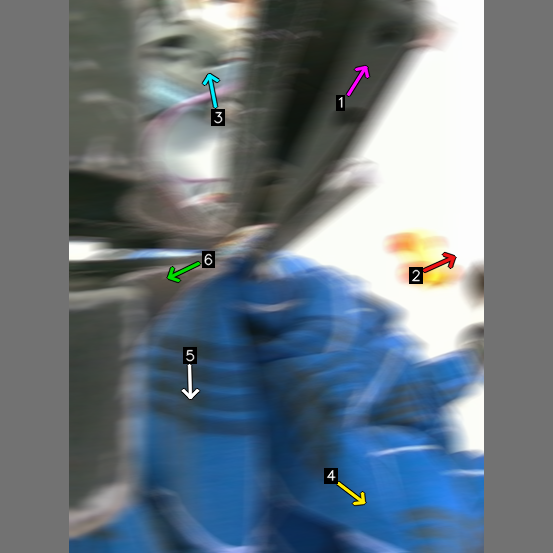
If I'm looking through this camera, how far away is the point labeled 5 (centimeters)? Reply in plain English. Around 17 cm.
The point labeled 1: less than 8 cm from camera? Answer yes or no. no
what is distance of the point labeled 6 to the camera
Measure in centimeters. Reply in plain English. Somewhere near 9 cm.
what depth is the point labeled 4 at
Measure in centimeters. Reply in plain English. It's roughly 17 cm from the lens.
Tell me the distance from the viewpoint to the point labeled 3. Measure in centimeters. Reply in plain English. About 73 cm.
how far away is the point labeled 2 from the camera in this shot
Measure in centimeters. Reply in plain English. The camera is 59 cm from the point labeled 2.
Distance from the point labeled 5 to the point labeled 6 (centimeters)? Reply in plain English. Approximately 10 cm.
